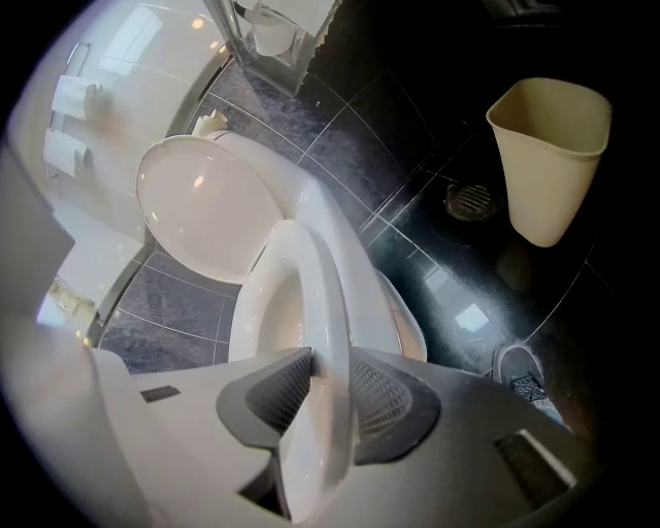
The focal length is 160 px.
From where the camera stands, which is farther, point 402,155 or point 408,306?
point 402,155

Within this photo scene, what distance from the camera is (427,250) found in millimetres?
476

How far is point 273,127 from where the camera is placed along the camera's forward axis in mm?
389

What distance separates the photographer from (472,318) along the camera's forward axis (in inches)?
12.34

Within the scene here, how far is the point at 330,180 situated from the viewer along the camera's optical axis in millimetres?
561

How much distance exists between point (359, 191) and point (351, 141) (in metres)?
0.20

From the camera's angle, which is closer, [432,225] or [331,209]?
[331,209]

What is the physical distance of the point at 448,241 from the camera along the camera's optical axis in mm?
428

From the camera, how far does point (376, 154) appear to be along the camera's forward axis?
0.53 m

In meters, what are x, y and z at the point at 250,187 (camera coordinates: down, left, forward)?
(-0.175, 0.175, 0.291)

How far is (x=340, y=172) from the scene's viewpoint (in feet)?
1.80

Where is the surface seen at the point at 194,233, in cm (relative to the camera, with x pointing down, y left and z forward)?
(-9.3, 36.4, 33.1)

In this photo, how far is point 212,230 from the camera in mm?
336

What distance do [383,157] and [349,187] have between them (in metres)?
0.19

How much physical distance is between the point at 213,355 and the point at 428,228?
907mm

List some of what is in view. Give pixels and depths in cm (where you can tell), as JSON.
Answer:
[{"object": "glossy black floor", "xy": [414, 175], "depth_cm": 60.3}, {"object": "toilet seat", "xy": [315, 298]}, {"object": "beige bin", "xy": [547, 154]}]

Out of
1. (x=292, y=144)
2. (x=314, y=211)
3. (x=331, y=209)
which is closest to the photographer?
(x=331, y=209)

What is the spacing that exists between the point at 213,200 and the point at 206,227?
0.08m
